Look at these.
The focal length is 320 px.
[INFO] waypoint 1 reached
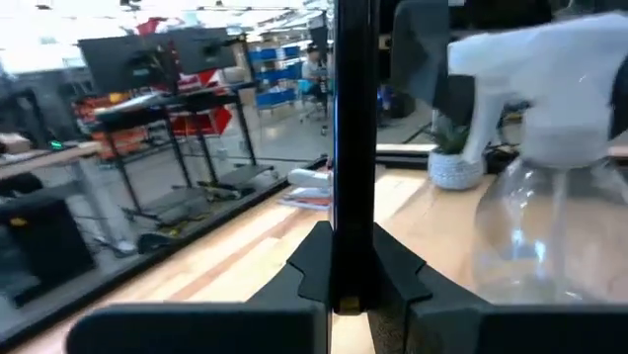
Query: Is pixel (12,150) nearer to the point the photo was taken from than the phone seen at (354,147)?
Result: no
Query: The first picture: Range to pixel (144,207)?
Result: 11.2 feet
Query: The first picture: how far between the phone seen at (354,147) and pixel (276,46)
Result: 17.2 feet
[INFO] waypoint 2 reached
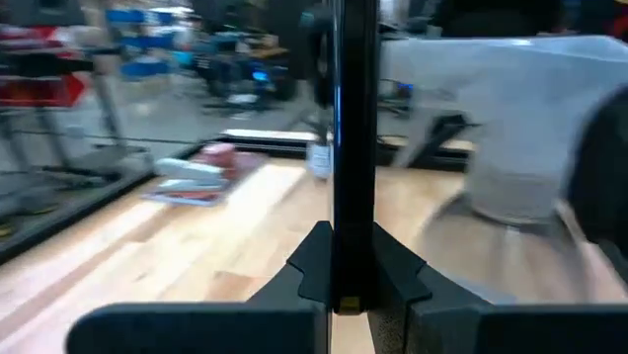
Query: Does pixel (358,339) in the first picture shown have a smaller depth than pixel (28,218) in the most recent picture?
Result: yes
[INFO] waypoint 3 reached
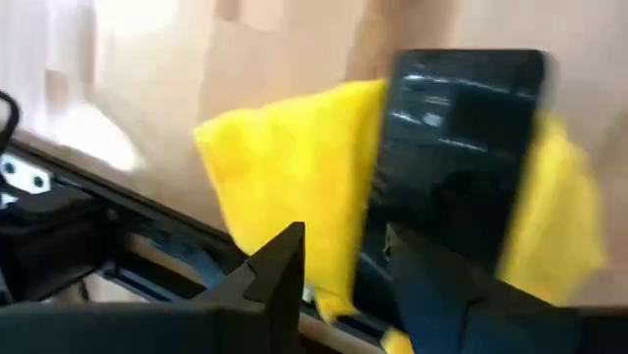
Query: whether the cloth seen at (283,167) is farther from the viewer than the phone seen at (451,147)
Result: yes
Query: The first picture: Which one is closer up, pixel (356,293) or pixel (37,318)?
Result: pixel (356,293)
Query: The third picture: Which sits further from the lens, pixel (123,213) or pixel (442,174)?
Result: pixel (123,213)
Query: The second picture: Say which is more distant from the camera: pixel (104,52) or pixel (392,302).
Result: pixel (104,52)
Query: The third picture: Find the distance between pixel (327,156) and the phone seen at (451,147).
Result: 0.2 feet
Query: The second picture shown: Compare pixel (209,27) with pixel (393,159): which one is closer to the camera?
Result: pixel (393,159)
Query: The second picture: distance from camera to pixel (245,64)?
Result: 15.6 feet
